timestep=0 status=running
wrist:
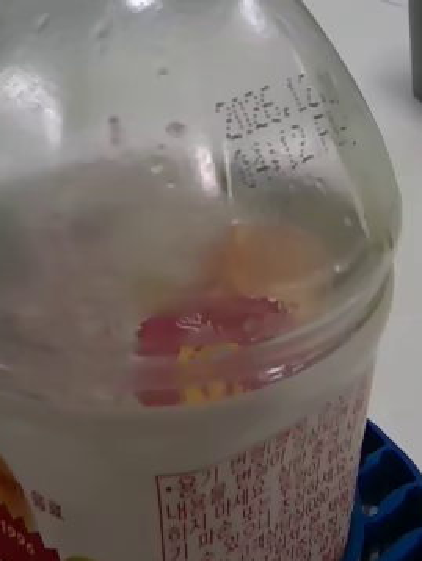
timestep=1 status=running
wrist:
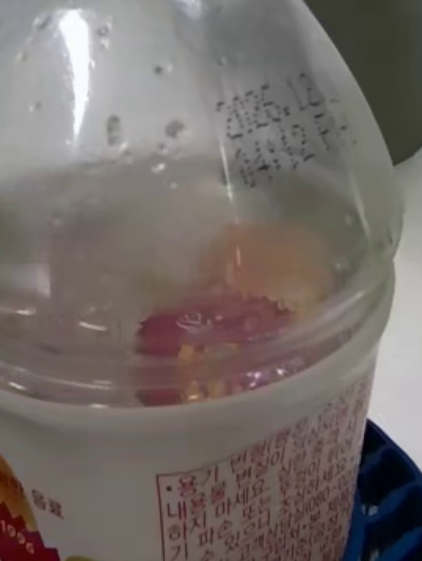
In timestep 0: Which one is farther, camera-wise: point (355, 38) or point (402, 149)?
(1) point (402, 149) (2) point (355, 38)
(2)
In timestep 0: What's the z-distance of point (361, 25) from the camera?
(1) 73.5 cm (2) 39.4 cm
(1)
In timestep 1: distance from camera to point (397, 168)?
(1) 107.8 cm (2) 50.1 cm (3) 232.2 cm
(2)
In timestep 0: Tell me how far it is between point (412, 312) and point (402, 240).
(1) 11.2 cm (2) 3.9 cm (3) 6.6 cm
(3)
